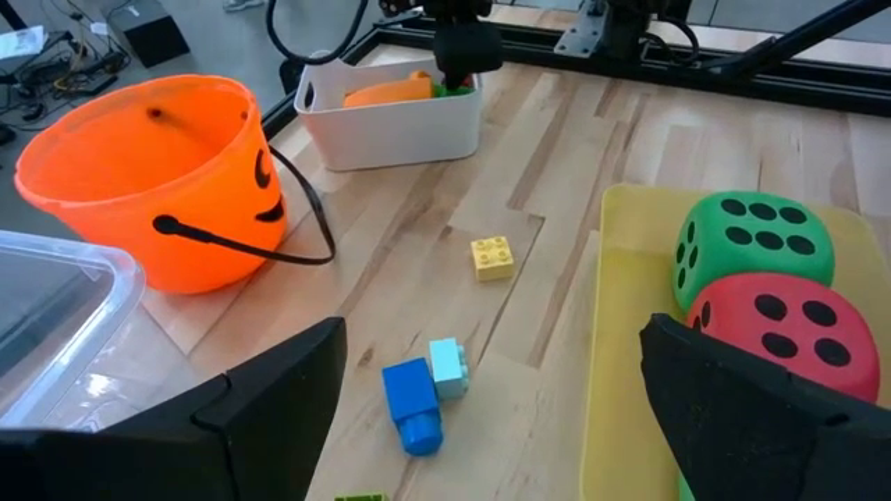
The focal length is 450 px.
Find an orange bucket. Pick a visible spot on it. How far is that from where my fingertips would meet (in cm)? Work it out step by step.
Where the fingertips would meet: at (491, 333), depth ≈ 11.0 cm
Orange bucket: at (139, 176), depth ≈ 43.6 cm
Forward = object depth - fingertip depth = 43.6 - 11.0 = 32.6 cm
Right of the fingertips ≈ -31.2 cm
Down from the fingertips ≈ -9.6 cm
Distance = √(forward² + right² + down²) = √(32.6² + (-31.2)² + (-9.6)²) = 46.1 cm
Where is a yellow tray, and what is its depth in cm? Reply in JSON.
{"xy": [628, 363], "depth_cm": 33.6}
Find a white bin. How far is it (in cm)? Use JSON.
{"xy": [397, 118], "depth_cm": 45.7}
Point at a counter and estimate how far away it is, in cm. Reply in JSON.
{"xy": [585, 153], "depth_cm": 50.0}
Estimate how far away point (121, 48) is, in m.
2.900
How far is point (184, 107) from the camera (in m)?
0.422
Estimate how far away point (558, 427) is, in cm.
31.2
